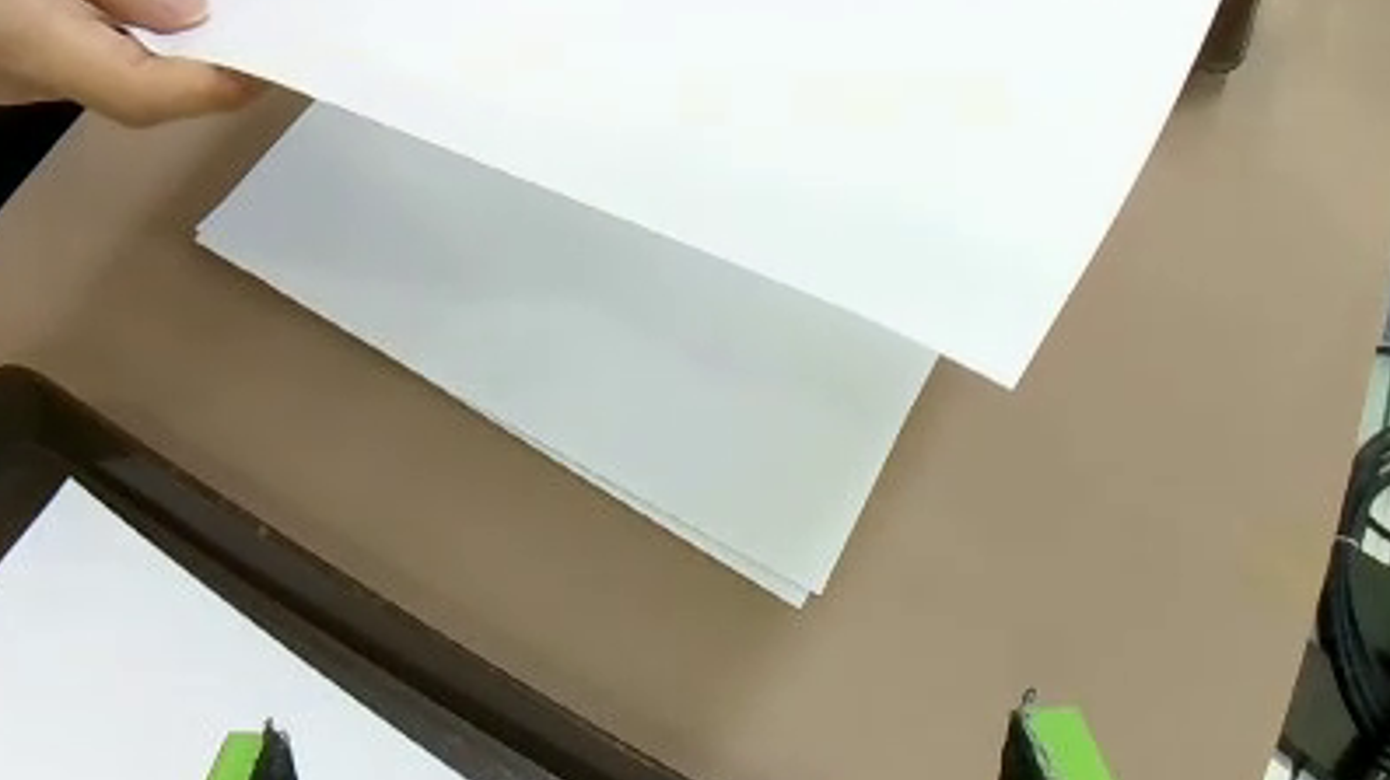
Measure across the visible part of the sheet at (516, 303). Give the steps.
Real size ~ 29.6 cm
Edges: (253, 172), (873, 481)
Size in the image = sqrt((873 - 253)**2 + (481 - 172)**2) = 693 px
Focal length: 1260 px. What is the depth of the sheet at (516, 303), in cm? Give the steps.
Depth = focal length * real size / size in the image = 1260 * 29.6 / 693 = 53.8 cm
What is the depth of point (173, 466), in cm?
44.8
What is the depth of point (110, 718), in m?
0.43
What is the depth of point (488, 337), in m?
0.51
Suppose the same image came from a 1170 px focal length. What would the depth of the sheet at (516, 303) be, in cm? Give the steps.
Depth = focal length * real size / size in the image = 1170 * 29.6 / 693 = 50.0 cm
